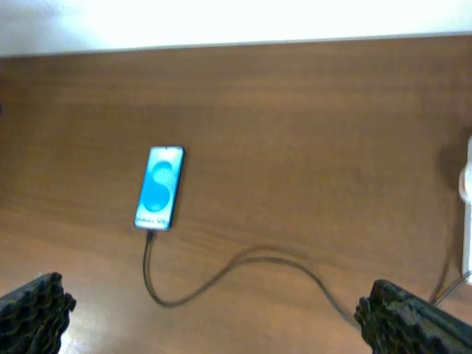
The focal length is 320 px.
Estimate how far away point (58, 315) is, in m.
0.090
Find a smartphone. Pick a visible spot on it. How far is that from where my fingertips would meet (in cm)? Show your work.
Where the fingertips would meet: pixel (217, 293), depth ≈ 9.5 cm
Smartphone: pixel (160, 182), depth ≈ 60.2 cm
Forward = object depth - fingertip depth = 60.2 - 9.5 = 50.7 cm
Right of the fingertips ≈ -10.8 cm
Down from the fingertips ≈ -2.3 cm
Straight-line distance = sqrt(forward^2 + right^2 + down^2) = sqrt(50.7^2 + (-10.8)^2 + (-2.3)^2) = 51.9 cm
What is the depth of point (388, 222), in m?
0.463
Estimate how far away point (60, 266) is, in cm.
61.9
